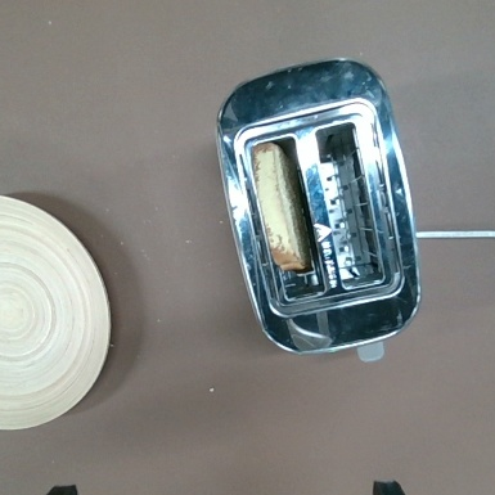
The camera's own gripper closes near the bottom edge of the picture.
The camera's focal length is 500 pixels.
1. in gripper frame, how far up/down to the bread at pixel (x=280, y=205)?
Up by 119 millimeters.
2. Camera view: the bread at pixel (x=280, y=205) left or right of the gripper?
Right.
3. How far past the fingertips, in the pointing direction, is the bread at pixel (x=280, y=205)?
283 millimeters.
